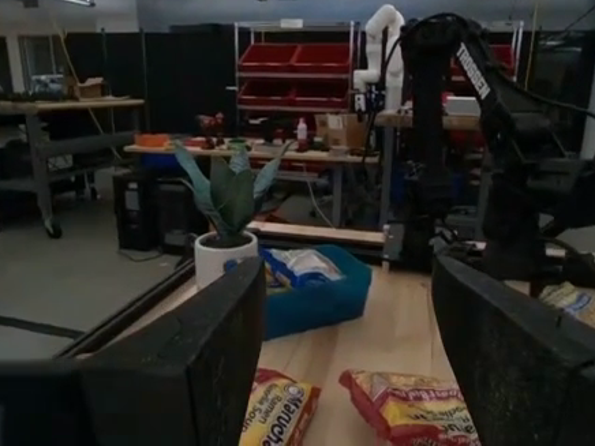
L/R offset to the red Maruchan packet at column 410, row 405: 7.0 cm to the right
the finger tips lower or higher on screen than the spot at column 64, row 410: higher
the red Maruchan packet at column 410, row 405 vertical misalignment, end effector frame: 23.8 cm down
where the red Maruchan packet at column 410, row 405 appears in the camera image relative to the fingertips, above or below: below
